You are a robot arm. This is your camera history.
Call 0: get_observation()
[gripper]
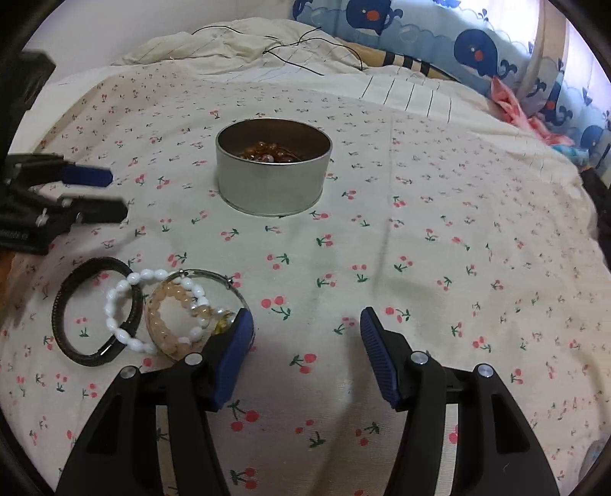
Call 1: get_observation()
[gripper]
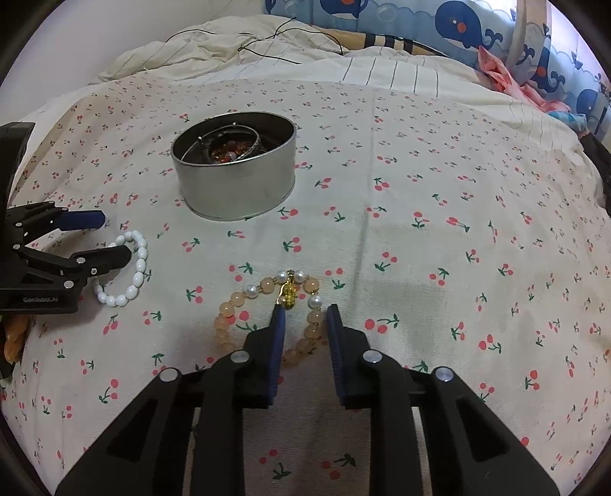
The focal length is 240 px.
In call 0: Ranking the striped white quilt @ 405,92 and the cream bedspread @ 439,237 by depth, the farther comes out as the striped white quilt.
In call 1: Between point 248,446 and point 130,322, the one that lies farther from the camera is point 130,322.
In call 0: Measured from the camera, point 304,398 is one hundred millimetres away.
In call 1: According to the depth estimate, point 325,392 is ninety-two millimetres from the camera.
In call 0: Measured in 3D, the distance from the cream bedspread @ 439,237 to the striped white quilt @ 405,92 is five hundred eleven millimetres.
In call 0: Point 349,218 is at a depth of one hundred eighty-three millimetres.
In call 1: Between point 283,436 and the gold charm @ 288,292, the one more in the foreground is point 283,436.
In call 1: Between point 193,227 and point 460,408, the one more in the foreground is point 460,408.
